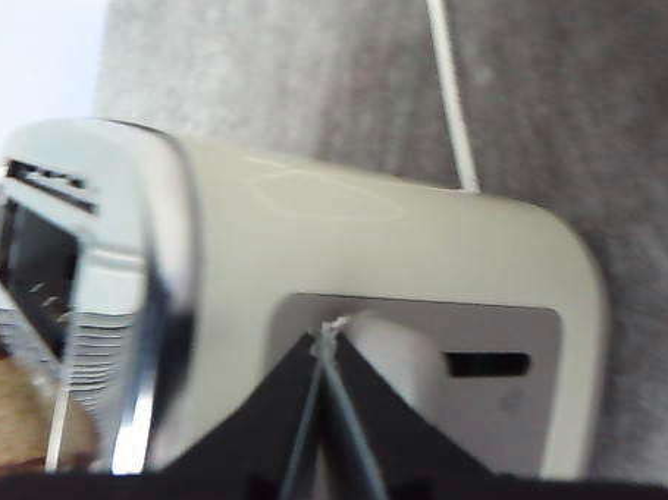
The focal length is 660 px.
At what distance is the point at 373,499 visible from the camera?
0.08 meters

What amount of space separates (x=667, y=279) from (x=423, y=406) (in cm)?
13.8

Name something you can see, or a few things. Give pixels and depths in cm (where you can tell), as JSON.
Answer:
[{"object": "white power cable", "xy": [439, 30]}, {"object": "lever knob", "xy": [397, 357], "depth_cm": 15.1}]

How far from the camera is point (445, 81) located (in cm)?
33.6

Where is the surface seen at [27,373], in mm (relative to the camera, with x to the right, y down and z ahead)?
(-111, 45, 244)

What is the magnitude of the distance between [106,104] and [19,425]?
685mm

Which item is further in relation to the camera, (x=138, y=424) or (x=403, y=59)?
(x=403, y=59)

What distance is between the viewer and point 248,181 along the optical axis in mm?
172

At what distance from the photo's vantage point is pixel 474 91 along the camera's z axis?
320 millimetres

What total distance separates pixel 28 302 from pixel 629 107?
25.2 centimetres

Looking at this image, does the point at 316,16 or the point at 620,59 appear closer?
the point at 620,59

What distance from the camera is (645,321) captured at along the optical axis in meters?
0.24

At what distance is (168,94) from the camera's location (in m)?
0.66

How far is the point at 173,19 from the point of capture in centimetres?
66.4

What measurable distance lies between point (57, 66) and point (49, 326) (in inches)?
50.70

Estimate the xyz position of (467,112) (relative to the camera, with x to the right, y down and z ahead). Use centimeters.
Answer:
(6.6, -6.8, 32.2)

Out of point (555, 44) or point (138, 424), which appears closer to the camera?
point (138, 424)

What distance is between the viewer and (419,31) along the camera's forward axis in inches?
14.01
